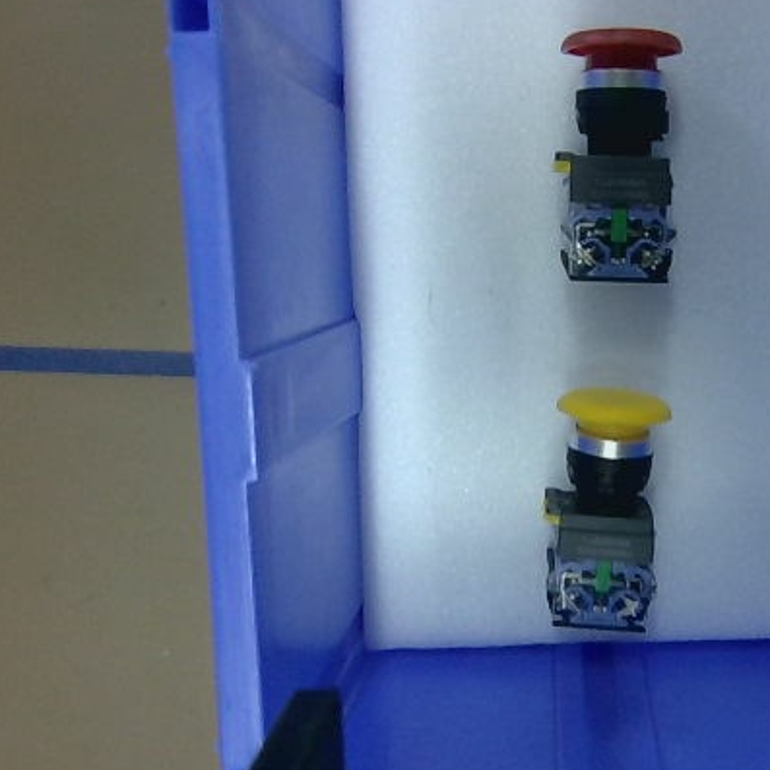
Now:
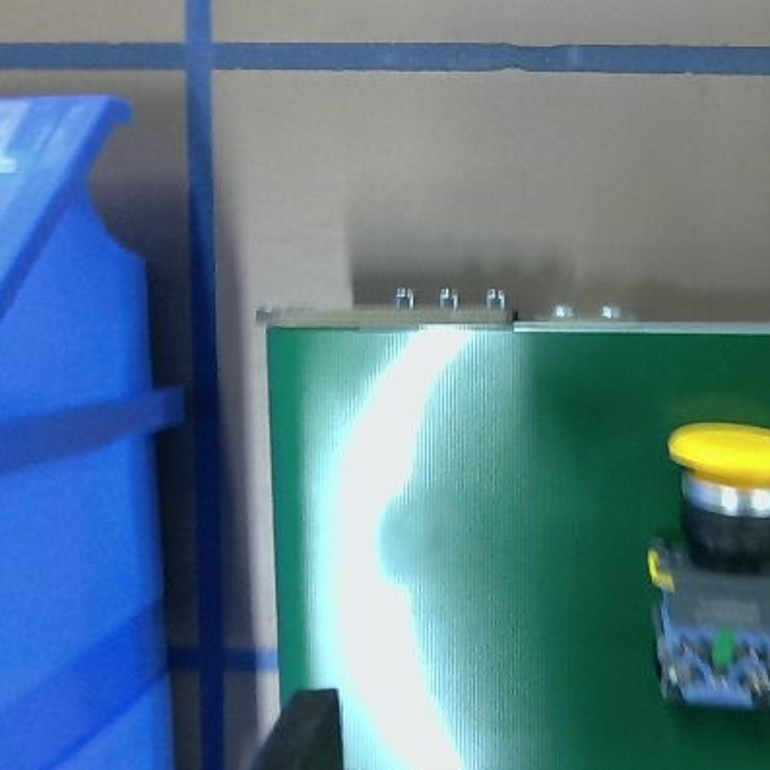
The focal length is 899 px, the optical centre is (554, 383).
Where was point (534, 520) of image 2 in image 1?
out of view
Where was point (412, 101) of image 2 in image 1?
out of view
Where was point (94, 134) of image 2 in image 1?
out of view
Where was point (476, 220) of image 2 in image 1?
out of view
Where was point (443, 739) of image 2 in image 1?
out of view
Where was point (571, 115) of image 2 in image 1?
out of view
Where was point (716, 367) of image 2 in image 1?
out of view
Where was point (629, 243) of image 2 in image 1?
out of view
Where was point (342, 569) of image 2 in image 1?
out of view
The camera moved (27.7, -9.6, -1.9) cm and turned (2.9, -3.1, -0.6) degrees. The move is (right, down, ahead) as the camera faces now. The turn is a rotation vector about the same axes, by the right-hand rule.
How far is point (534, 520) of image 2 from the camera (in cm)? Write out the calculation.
Same point in image 1: out of view, so can't triangulate
Depth by eye: about 28.2 cm
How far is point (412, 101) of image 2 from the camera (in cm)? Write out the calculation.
Same point in image 1: out of view, so can't triangulate
Depth by eye: about 33.7 cm
